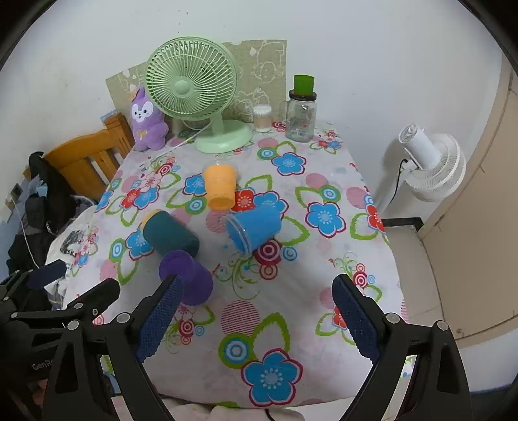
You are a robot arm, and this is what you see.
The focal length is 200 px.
If every pixel's x were replaced by width minus x, which side would the white fan land on, left or right?

Left.

If a sideways scanning beam hits the purple plush toy after the white fan, is it travelling toward the right or left?

Left.

Was the camera aimed too far left to have the purple plush toy centred?

No.

To focus on the purple plush toy instead of the blue cup at 249,228, should a photographer set the lens farther or nearer?

Farther.

If a lamp at the camera lit two equally pale objects, which would get less light, the blue cup at 249,228 or the purple plush toy?

The purple plush toy.

